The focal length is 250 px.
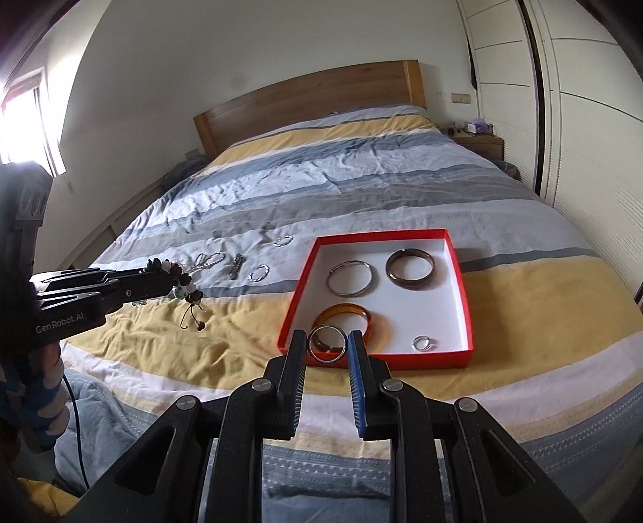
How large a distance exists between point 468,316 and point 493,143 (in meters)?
1.739

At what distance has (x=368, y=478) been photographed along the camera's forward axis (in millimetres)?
148

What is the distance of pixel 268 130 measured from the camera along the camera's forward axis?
1.691m

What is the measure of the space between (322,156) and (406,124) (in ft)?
2.098

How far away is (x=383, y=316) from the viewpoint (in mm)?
300

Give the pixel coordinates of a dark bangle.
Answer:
[411, 268]

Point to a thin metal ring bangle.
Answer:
(326, 345)

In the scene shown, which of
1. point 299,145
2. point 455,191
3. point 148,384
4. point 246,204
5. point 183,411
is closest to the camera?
point 183,411

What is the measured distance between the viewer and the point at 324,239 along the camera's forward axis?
398 millimetres

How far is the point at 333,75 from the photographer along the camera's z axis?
1.388 metres

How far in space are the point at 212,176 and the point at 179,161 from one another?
1027 millimetres

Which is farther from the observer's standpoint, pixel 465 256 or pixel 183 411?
pixel 465 256

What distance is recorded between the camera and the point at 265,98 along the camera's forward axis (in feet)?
5.027

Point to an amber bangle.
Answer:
[364,314]

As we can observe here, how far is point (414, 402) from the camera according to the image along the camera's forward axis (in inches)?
2.65

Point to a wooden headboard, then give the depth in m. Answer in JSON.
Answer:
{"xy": [314, 101], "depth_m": 1.528}

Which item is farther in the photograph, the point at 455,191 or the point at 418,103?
the point at 418,103

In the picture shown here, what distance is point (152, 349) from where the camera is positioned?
327 millimetres

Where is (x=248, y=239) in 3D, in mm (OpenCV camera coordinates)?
(-175, -76, 529)

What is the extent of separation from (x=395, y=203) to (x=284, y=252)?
251 millimetres

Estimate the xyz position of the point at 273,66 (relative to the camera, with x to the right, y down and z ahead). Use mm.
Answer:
(-419, -1594, 1368)

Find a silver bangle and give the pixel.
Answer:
[349,278]

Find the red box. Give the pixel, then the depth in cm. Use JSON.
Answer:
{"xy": [293, 306], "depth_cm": 30.2}
